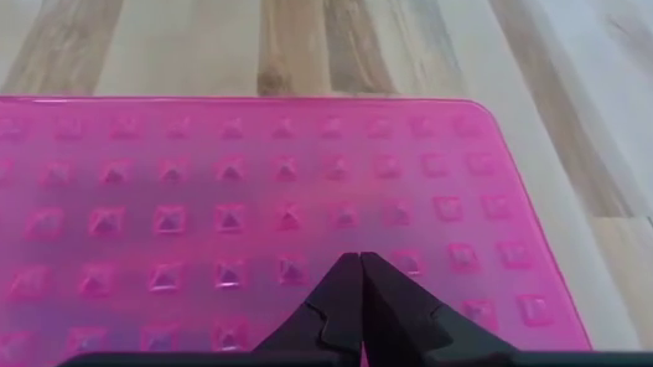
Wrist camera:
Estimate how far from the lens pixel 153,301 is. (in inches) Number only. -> 4.1
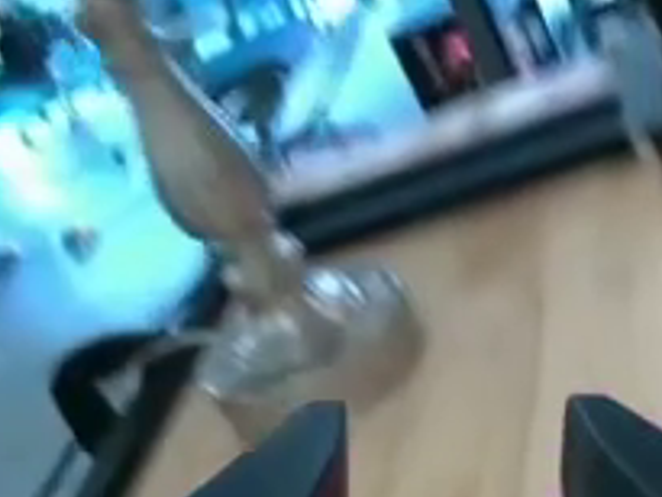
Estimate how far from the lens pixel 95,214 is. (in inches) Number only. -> 153.8
